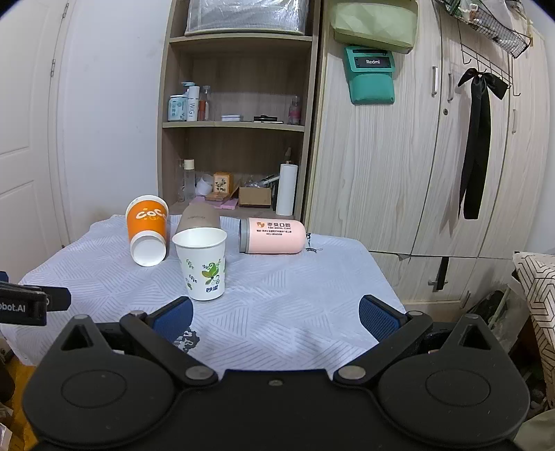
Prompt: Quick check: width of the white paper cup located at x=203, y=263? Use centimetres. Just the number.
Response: 5.4

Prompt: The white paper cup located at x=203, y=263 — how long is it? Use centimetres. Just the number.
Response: 9.6

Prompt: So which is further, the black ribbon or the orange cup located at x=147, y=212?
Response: black ribbon

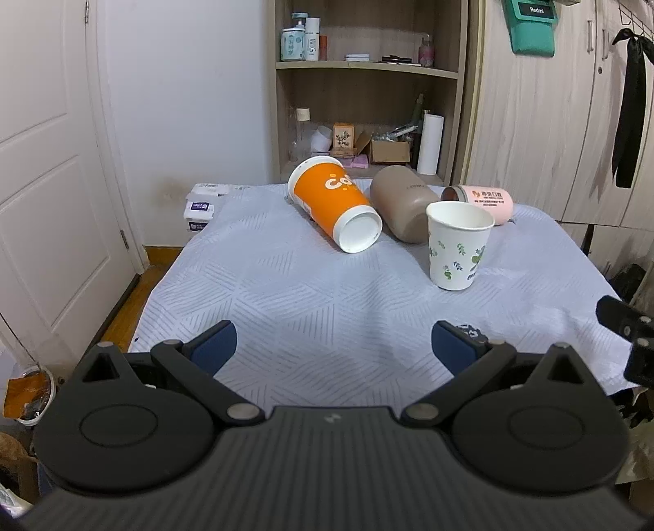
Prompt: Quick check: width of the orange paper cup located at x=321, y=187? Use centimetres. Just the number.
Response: 6.8

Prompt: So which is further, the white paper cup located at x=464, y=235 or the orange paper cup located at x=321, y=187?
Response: orange paper cup

